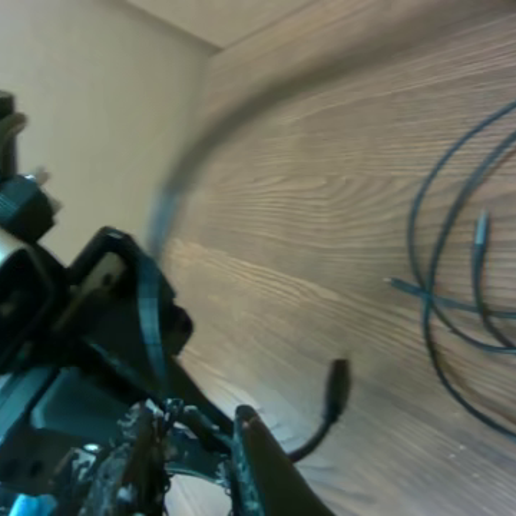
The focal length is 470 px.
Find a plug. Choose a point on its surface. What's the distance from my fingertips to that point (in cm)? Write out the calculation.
Where the fingertips would meet: at (202, 426), depth ≈ 9.5 cm
Plug: at (336, 386), depth ≈ 46.3 cm
Ahead = object depth − fingertip depth = 46.3 − 9.5 = 36.8 cm
Right of the fingertips ≈ 13.2 cm
Down from the fingertips ≈ 9.5 cm
Straight-line distance = √(ahead² + right² + down²) = √(36.8² + 13.2² + 9.5²) = 40.2 cm
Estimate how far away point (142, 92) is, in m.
0.915
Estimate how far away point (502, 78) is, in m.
0.370
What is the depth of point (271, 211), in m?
0.631
